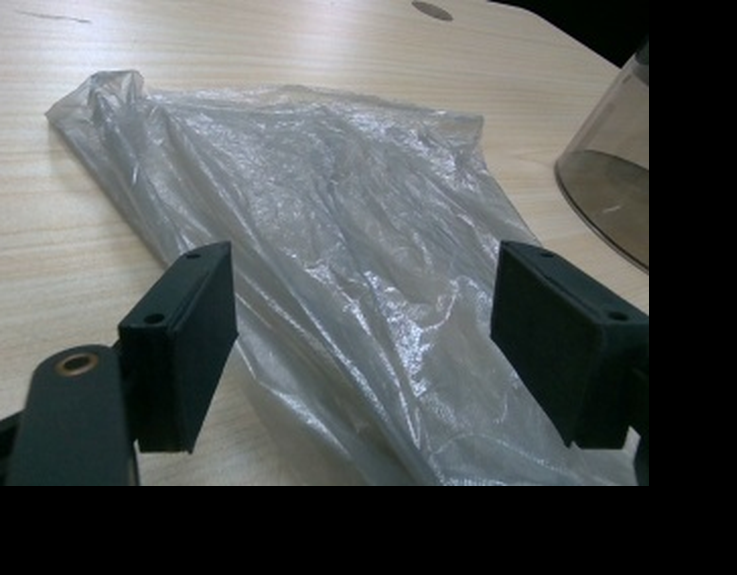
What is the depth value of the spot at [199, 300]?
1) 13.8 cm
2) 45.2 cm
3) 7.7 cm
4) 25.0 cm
3
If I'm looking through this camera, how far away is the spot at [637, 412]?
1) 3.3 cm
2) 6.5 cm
2
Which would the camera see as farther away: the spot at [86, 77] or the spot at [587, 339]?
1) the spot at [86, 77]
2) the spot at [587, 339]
1
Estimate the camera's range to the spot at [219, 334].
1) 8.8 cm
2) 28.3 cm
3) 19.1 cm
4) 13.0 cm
1
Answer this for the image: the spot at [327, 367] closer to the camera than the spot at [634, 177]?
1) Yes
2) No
1
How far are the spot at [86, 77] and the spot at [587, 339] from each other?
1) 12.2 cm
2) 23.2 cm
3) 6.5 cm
2
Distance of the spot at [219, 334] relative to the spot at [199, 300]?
1.4 cm
